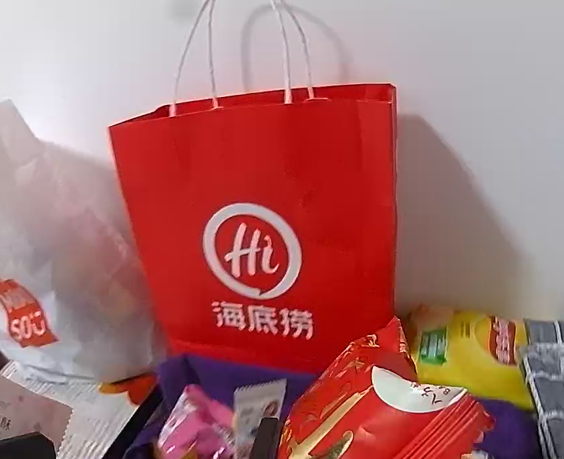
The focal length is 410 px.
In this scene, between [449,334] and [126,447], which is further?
[449,334]

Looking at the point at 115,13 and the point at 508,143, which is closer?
the point at 508,143

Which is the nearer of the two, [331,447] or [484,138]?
[331,447]

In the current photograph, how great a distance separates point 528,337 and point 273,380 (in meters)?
0.252

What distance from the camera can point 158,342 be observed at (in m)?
0.429

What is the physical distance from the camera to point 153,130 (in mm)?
305

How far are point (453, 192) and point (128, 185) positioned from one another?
0.294 meters

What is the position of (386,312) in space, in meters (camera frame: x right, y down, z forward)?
(0.082, 0.064, 0.310)

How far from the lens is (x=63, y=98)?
1.447 ft

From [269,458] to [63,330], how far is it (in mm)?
363

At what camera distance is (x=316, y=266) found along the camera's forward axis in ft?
1.026

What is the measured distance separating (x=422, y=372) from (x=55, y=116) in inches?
20.15

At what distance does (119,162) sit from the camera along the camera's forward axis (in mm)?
326

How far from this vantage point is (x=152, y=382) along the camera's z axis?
41.6 cm

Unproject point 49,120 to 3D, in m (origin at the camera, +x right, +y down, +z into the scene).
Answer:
(-0.297, -0.155, 0.458)

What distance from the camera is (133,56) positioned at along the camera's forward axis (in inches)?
15.75

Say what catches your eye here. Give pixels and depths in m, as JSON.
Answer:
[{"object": "yellow bag", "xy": [468, 360], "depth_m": 0.334}, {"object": "red snack packet", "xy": [369, 445], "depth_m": 0.073}]

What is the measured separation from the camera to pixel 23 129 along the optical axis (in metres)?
0.350
